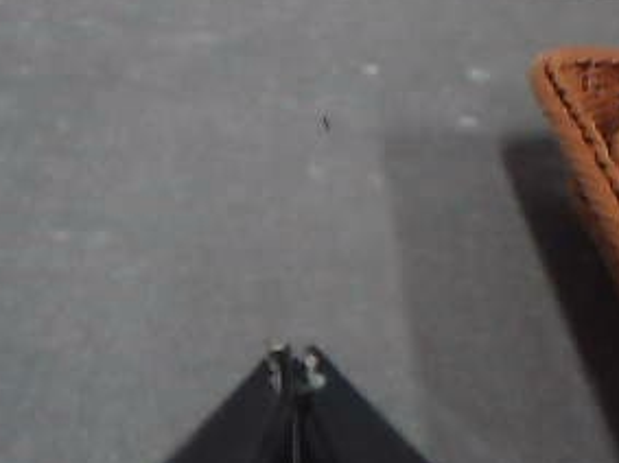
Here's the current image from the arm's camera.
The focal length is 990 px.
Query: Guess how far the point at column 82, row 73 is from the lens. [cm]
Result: It's about 56.3 cm away.
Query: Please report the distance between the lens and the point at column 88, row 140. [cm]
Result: Roughly 48.9 cm.
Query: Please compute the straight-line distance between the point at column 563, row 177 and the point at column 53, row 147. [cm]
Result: About 25.0 cm.
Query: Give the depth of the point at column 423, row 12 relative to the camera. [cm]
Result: It's roughly 69.2 cm from the lens.
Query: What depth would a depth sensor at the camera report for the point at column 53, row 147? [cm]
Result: Around 48.2 cm.
